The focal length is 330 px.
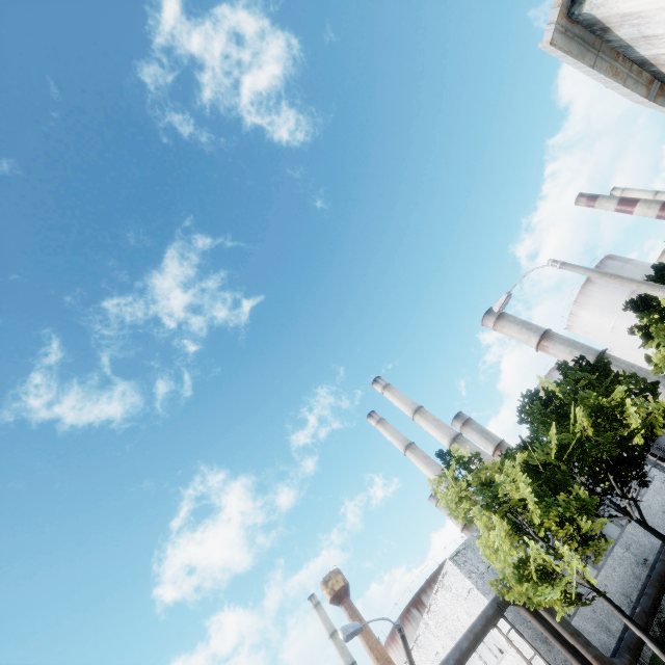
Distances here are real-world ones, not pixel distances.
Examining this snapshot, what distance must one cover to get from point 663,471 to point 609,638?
1868 cm

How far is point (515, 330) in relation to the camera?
7956 centimetres

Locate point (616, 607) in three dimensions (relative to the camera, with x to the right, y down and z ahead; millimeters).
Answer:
(9849, 9525, 11523)

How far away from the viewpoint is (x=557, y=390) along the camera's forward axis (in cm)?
1983

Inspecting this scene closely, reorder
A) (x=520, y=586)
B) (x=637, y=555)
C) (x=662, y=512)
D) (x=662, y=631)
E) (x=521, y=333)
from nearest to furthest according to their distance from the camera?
(x=520, y=586) → (x=662, y=631) → (x=637, y=555) → (x=662, y=512) → (x=521, y=333)

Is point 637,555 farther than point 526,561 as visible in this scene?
Yes

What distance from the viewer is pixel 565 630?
14086 millimetres

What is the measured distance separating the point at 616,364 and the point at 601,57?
2962 inches

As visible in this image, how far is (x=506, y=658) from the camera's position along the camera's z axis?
54.3 ft

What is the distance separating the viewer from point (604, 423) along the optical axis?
16.2 meters

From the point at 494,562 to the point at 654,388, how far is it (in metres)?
29.1

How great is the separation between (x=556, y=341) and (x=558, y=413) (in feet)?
218

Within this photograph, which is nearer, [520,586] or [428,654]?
[520,586]

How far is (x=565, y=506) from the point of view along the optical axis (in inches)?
516

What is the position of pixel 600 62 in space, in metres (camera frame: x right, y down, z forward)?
(8.18, -8.24, 10.16)

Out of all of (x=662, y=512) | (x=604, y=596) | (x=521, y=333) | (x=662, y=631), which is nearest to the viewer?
(x=604, y=596)

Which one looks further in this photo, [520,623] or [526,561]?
[520,623]

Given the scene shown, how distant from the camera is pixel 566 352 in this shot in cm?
7181

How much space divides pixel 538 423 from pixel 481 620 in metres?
9.88

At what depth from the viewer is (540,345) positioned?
249ft

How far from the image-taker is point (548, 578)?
12.0m

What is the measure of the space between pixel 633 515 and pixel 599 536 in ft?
5.97

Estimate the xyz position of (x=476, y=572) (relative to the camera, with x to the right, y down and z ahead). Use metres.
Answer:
(7.70, 12.81, 17.78)
